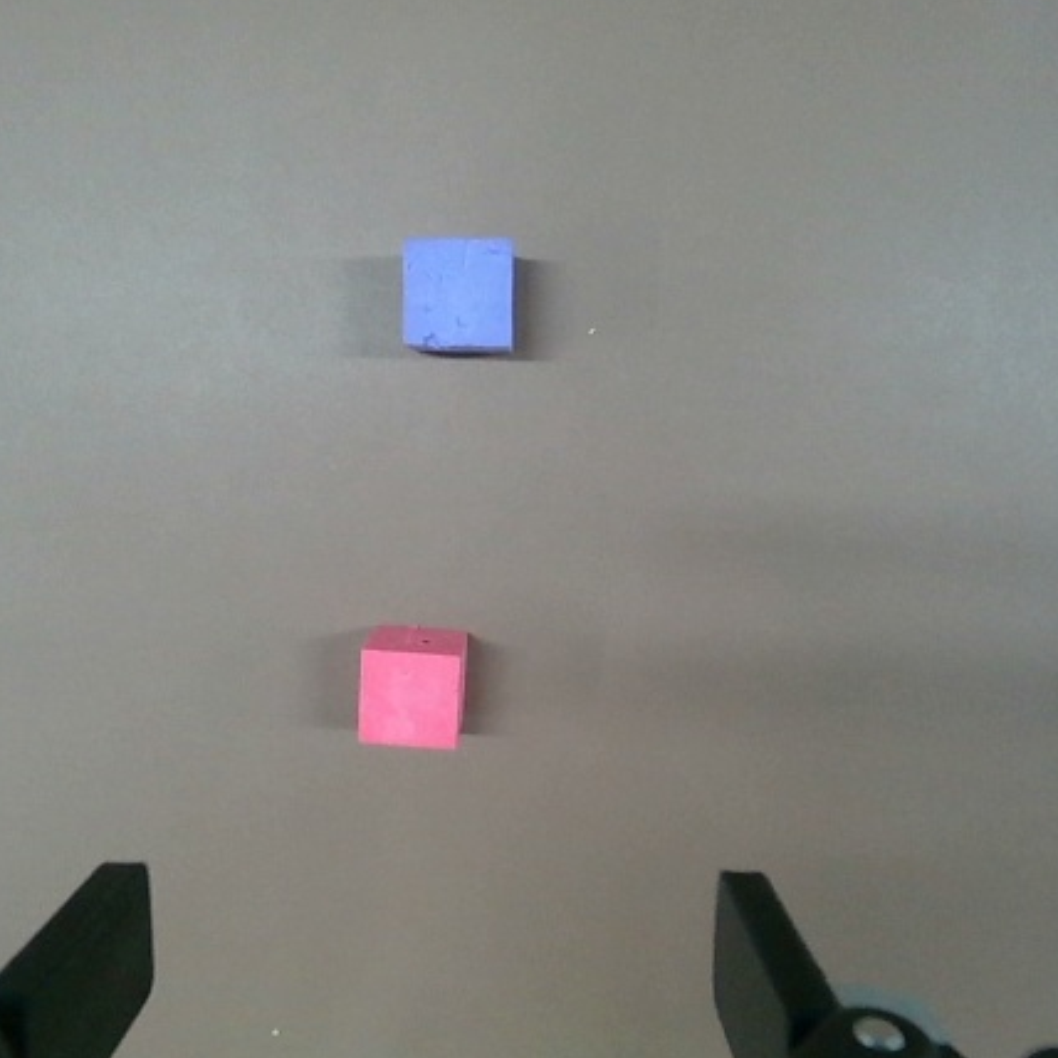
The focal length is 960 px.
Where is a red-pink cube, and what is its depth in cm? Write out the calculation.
Location: (414, 666)
Endpoints: (362, 683), (463, 690)
Apparent span = √((463 - 362)² + (690 - 683)²) = 101 px
Physical span ≈ 6.1 cm
Distance = focal length · physical span / apparent span = 960 · 6.1 / 101 = 58.0 cm
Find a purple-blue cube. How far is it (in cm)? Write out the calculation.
Location: (456, 275)
Endpoints: (458, 238), (458, 352)
Apparent span = 352 - 238 = 114 px
Physical span ≈ 6.2 cm
Distance = focal length · physical span / apparent span = 960 · 6.2 / 114 = 52.2 cm
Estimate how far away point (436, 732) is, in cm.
57.9
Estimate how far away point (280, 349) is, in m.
0.601
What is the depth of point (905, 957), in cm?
65.2
